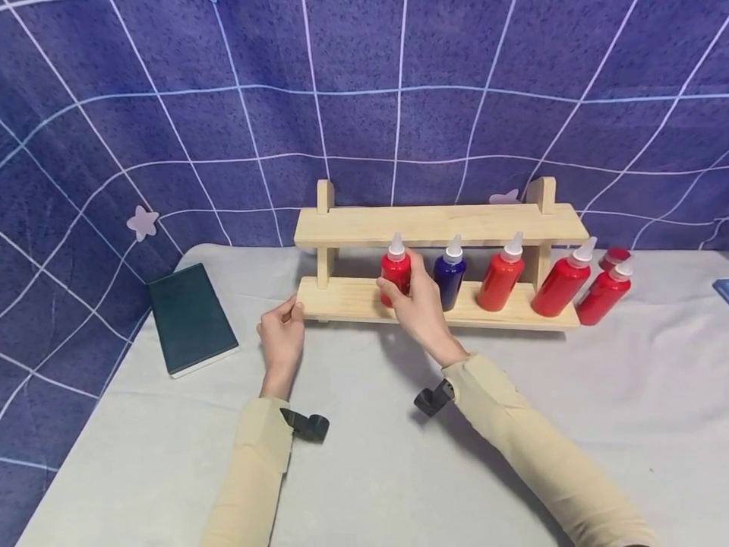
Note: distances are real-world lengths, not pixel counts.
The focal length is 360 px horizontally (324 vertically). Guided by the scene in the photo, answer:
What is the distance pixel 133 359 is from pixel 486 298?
53.1cm

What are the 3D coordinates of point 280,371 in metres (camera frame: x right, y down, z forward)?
(-0.101, 0.131, 0.430)

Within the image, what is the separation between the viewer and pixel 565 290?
466 mm

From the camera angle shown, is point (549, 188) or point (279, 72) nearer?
point (279, 72)

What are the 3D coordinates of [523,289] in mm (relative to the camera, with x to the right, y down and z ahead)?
(233, 26, 546)

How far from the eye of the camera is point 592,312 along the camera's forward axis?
20.87 inches

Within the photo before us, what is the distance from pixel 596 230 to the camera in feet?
2.160

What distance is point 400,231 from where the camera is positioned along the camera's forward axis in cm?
52.1

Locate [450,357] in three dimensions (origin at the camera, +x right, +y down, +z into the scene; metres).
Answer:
(0.093, 0.101, 0.398)

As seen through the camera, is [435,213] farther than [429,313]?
Yes

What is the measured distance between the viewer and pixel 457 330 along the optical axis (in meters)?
0.551

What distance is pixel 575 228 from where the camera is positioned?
1.660ft

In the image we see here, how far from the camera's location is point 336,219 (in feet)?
1.766

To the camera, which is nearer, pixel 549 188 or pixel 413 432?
pixel 413 432

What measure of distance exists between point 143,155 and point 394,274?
1.397 feet

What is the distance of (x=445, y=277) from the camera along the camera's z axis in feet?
1.515

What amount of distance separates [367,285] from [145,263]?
0.395m

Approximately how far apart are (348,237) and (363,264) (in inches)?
5.05

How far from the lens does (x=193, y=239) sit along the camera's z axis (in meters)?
0.705

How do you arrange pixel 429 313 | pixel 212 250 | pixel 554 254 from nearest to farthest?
pixel 429 313 → pixel 554 254 → pixel 212 250

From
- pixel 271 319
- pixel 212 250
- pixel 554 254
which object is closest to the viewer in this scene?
pixel 271 319

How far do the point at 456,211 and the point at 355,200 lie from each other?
173 mm

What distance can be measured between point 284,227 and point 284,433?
404 mm
